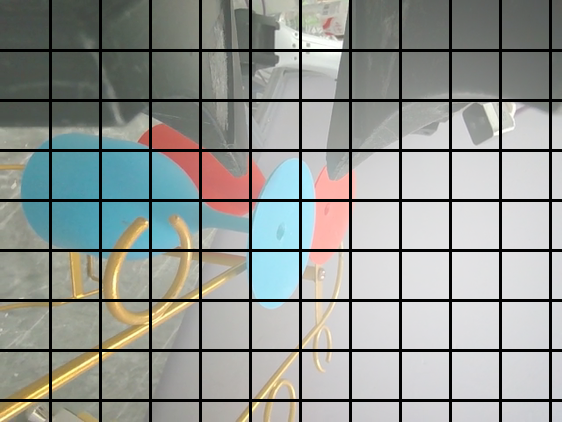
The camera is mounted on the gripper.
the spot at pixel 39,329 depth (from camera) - 0.402 meters
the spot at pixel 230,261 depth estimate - 0.277 meters
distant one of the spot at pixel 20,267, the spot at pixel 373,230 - the spot at pixel 373,230
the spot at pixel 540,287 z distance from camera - 0.497 meters
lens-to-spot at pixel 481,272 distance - 0.533 meters
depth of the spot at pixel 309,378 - 0.555 meters
